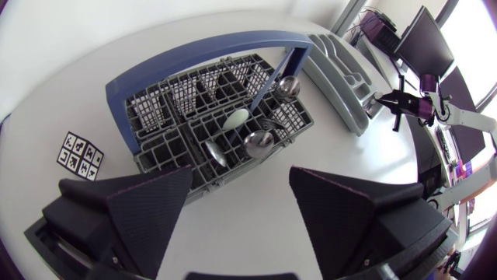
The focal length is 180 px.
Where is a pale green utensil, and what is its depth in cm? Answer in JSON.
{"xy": [235, 119], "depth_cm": 15.7}
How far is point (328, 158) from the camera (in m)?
0.352
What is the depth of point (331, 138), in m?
0.380
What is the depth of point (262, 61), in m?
0.262
